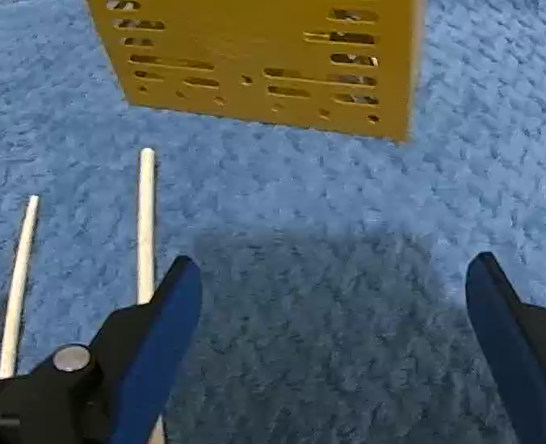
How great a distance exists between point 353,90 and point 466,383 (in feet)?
0.402

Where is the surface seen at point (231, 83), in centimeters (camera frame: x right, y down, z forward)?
(-1.9, -6.1, 21.7)

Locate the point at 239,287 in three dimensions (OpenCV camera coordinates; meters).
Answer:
(-0.013, 0.025, 0.186)

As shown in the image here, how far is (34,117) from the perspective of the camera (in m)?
0.262

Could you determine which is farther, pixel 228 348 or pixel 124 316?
pixel 228 348

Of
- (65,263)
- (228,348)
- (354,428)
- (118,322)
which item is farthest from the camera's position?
(65,263)

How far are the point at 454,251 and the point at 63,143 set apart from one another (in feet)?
0.647

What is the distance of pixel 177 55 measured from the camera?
0.697ft

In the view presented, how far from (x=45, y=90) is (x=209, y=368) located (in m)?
0.201

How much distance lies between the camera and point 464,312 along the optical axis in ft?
0.542

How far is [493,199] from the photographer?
0.188 m

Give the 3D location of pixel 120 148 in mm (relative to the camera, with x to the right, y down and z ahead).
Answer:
(-75, -34, 235)

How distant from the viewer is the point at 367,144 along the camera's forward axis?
21.4cm

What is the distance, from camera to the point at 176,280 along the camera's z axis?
11.0cm

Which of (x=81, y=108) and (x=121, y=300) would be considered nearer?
(x=121, y=300)

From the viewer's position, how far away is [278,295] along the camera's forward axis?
0.182 metres

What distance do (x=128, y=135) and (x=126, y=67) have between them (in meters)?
0.034

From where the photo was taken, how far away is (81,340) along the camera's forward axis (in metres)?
0.182

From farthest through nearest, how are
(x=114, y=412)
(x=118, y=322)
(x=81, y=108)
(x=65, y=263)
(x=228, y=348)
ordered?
(x=81, y=108), (x=65, y=263), (x=228, y=348), (x=118, y=322), (x=114, y=412)

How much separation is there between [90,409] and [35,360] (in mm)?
127

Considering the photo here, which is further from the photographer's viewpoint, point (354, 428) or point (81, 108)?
point (81, 108)

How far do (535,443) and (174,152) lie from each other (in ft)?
0.645

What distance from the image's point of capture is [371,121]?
0.209m
